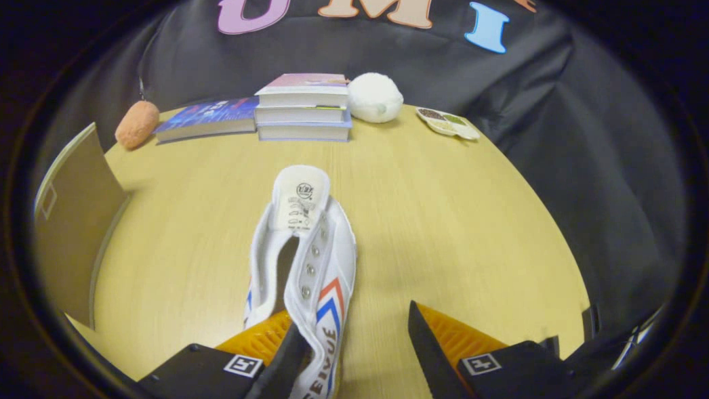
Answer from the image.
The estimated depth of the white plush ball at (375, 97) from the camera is 41 cm.
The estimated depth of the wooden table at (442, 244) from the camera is 25 cm.
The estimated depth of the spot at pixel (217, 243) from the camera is 20 cm.
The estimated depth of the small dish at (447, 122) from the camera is 56 cm.
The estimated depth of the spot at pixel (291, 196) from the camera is 18 cm.
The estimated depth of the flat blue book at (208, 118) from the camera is 37 cm.
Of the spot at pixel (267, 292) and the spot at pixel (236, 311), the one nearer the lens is the spot at pixel (267, 292).
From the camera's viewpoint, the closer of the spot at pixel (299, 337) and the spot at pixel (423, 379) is the spot at pixel (299, 337).
